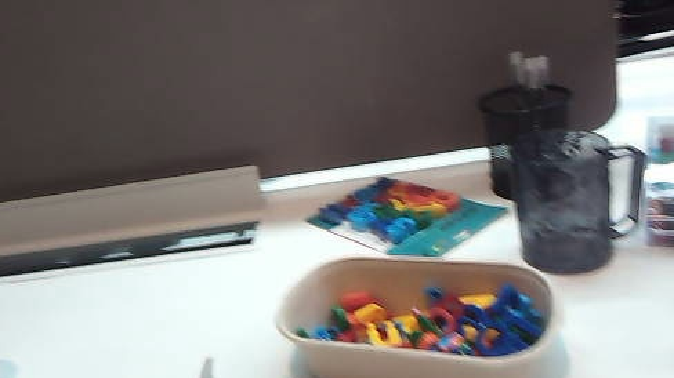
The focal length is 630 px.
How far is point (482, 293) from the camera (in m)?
0.457
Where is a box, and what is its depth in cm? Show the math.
Position in the image: (419, 374)
Edges: (278, 313), (556, 341)
Size in the image = sqrt((556 - 278)^2 + (341 - 313)^2) = 279 px
Real size ≈ 18.4 cm
Distance = focal length * real size / size in the image = 630 * 18.4 / 279 = 41.5 cm
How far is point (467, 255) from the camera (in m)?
0.564
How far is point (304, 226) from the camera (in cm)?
68.4
